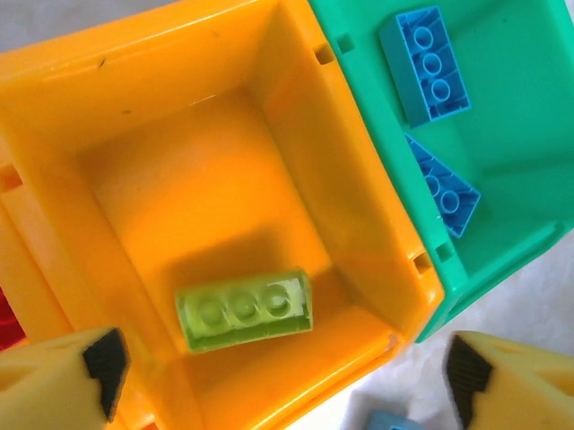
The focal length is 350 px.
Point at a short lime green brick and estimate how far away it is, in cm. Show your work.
Location: (244, 309)
Opposite edges: (180, 323), (310, 299)
Size in the image = sqrt((310 - 180)^2 + (323 - 299)^2) = 132 px
Physical size: about 5.9 cm
Depth = focal length * physical size / size in the image = 350 * 5.9 / 132 = 15.6 cm
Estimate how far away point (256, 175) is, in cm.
19.9
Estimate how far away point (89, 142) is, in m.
0.172
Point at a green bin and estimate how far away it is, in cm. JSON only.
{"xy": [511, 170], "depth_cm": 21.6}
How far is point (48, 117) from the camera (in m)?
0.129
